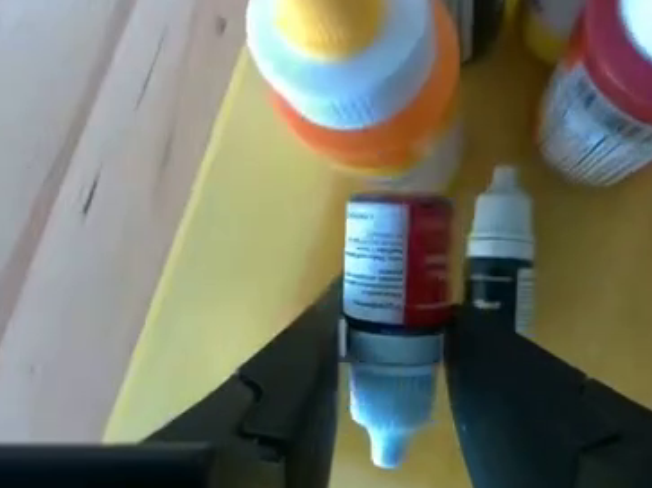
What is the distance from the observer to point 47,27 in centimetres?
20.8

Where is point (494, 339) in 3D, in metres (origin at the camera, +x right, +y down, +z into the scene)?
(0.026, 0.015, 0.087)

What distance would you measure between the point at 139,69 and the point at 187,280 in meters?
0.07

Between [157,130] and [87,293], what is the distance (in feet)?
0.20

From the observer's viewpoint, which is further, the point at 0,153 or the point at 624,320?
the point at 0,153

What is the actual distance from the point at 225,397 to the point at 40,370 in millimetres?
158

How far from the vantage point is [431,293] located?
0.323 feet

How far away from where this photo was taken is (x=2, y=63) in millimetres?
211

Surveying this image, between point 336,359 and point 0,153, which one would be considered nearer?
point 336,359

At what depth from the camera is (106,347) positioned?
0.19 meters

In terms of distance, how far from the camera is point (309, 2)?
74 mm

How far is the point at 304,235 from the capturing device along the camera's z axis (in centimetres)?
17.5

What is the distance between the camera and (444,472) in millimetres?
165

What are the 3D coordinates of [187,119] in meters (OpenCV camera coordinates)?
(-0.045, -0.041, 0.192)

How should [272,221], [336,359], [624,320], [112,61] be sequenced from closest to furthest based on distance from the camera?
[336,359], [624,320], [272,221], [112,61]

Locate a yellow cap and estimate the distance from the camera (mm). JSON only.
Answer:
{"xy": [349, 36], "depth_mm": 80}

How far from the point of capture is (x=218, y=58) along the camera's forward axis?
19.1 cm

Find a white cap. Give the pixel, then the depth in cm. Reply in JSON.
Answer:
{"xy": [392, 384], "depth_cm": 9.9}

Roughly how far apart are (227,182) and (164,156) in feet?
0.09
